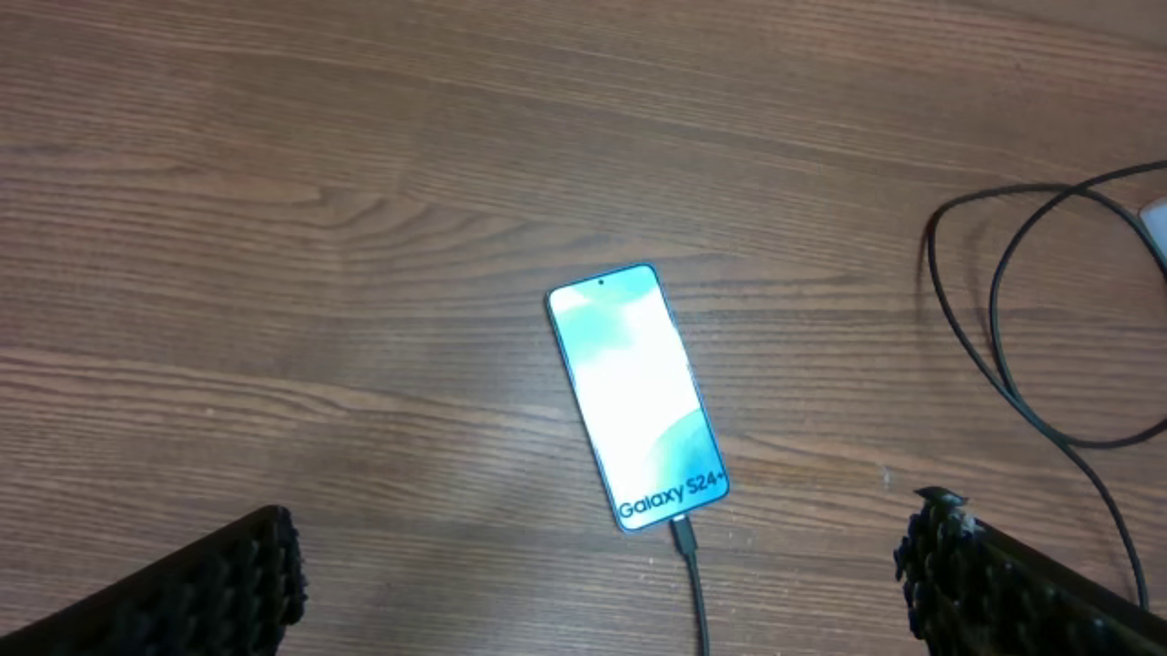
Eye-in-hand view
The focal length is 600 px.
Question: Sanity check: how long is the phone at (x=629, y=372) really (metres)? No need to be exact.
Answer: Probably 0.16 metres.

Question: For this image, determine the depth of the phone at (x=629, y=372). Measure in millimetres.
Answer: 374 millimetres.

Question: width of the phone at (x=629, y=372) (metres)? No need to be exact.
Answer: It measures about 0.07 metres.

